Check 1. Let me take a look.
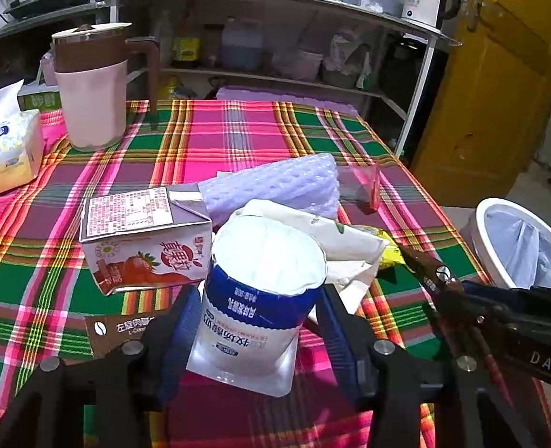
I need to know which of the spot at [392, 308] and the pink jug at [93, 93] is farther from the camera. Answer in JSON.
{"answer": "pink jug at [93, 93]"}
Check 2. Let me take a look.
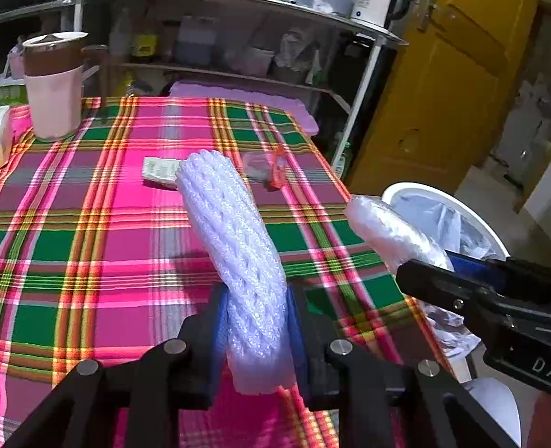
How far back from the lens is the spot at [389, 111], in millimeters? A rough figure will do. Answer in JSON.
{"answer_mm": 1051}
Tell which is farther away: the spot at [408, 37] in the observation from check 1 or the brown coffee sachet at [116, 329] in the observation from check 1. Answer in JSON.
{"answer": "spot at [408, 37] in the observation from check 1"}
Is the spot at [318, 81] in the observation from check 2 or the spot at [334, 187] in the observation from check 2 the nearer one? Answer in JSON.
{"answer": "spot at [334, 187] in the observation from check 2"}
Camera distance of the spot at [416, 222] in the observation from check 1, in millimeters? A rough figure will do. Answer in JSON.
{"answer_mm": 262}
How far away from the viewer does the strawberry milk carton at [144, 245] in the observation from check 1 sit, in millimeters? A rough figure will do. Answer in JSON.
{"answer_mm": 143}
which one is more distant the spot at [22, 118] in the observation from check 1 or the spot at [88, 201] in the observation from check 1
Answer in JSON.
{"answer": "spot at [22, 118] in the observation from check 1"}
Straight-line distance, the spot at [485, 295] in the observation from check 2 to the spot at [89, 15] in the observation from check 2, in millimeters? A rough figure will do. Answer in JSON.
{"answer_mm": 1189}
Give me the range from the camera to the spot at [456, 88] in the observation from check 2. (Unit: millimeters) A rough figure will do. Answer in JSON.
{"answer_mm": 1029}
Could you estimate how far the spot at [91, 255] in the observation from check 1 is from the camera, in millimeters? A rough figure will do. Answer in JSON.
{"answer_mm": 131}
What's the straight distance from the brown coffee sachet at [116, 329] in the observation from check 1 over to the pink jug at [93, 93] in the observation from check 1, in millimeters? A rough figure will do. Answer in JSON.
{"answer_mm": 235}
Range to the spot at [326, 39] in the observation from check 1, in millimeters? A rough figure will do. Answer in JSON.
{"answer_mm": 1076}
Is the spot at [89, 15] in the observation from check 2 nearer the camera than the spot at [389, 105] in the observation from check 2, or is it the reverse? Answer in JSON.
{"answer": "spot at [89, 15] in the observation from check 2"}
